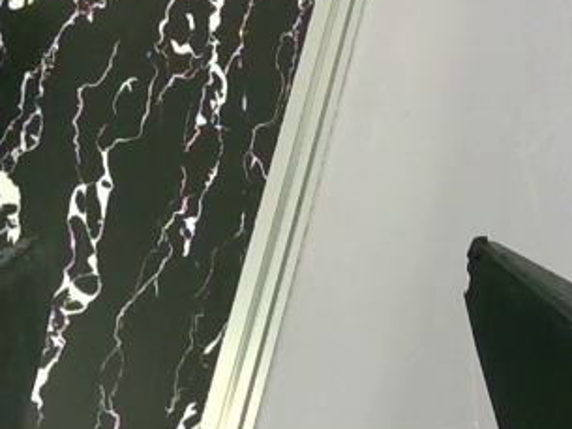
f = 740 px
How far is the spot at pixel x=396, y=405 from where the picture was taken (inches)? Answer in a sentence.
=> Looking through the camera, the spot at pixel x=396, y=405 is about 19.6 inches away.
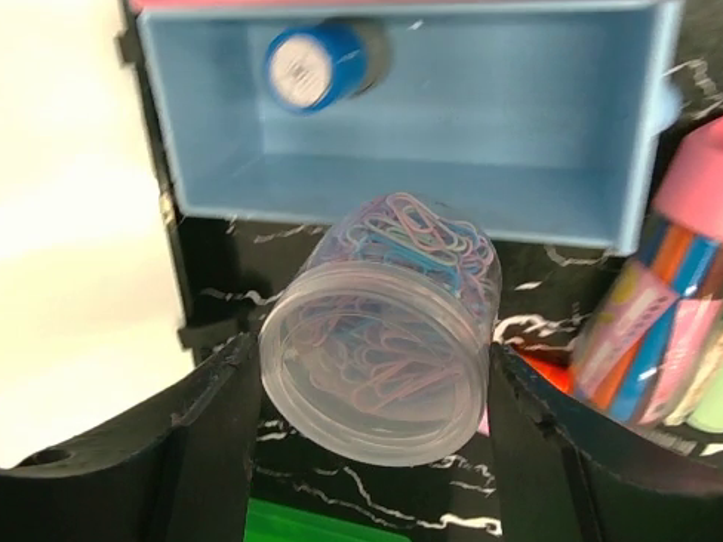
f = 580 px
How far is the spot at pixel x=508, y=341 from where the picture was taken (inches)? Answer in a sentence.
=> Looking through the camera, the spot at pixel x=508, y=341 is about 11.5 inches away.
